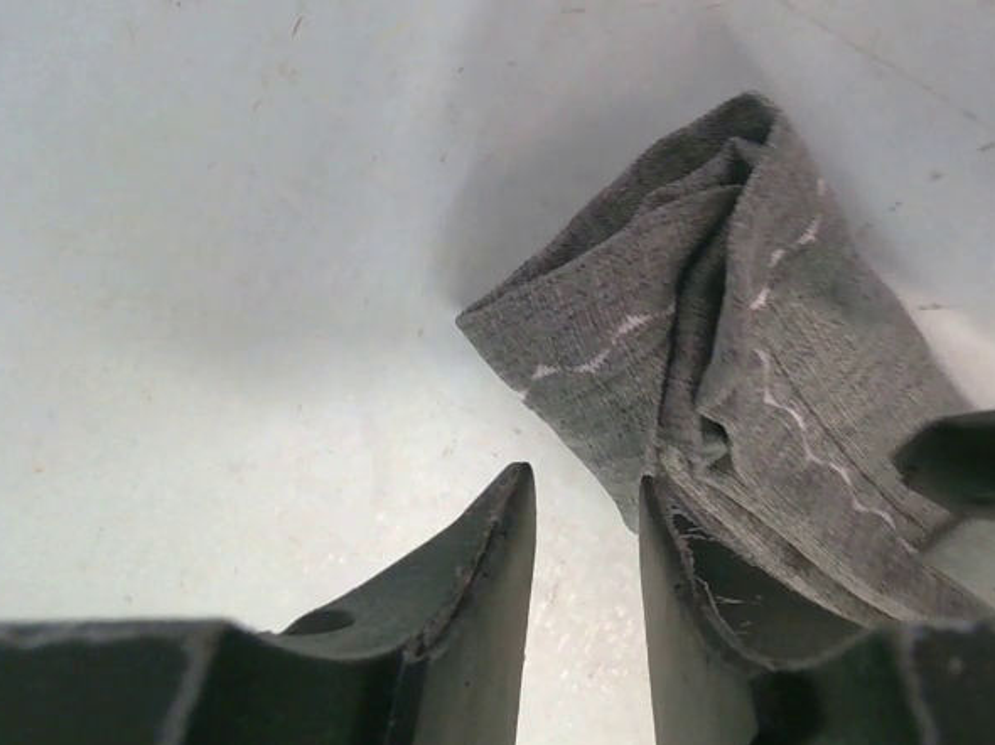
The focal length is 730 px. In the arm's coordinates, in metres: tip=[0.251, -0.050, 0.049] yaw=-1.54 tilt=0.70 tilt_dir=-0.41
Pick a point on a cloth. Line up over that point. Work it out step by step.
Cloth: at (702, 337)
Spot straight below the gripper: (529, 439)
Gap right in the picture ≈ 0.035 m
Gap up in the picture ≈ 0.028 m
Picture right, in the arm's axes = (cos(yaw), sin(yaw)) = (cos(-1.54), sin(-1.54)) = (0.031, -1.000)
Picture up, in the arm's axes = (-sin(yaw), cos(yaw)) = (1.000, 0.031)
Move = gap right * picture right + gap up * picture up = 0.035 * (0.031, -1.000) + 0.028 * (1.000, 0.031) = (0.029, -0.034) m
Target = tip + move = (0.251, -0.050) + (0.029, -0.034) = (0.280, -0.084) m
Length of the move = sqrt(0.029^2 + (-0.034)^2) = 0.045 m
Lined up before the move (within 0.02 m)? 0.045 >= 0.02, so no
